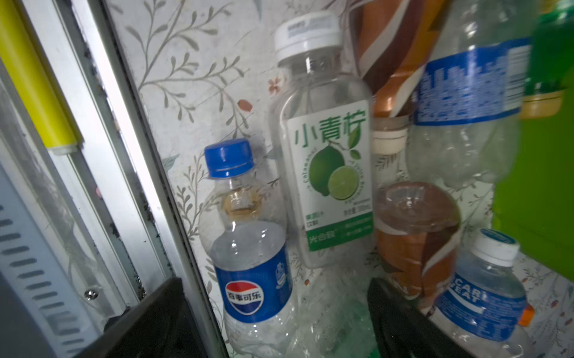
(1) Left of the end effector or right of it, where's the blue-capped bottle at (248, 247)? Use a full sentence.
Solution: The blue-capped bottle at (248, 247) lies to the gripper's left.
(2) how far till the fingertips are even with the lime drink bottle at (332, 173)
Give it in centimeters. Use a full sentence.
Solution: In the gripper's forward direction, the gap from the tips to the lime drink bottle at (332, 173) measures 5.6 centimeters.
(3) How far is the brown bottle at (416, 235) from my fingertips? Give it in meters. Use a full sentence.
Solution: Measured at the fingertips, my distance to the brown bottle at (416, 235) is 0.109 meters.
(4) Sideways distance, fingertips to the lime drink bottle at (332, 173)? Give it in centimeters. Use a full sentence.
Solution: With respect to the gripper tips, the lateral displacement of the lime drink bottle at (332, 173) is 3.8 centimeters right.
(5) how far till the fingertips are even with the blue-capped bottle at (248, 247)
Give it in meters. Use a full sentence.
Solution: Measured along the approach axis, the fingertips are short of the blue-capped bottle at (248, 247) by 0.033 meters.
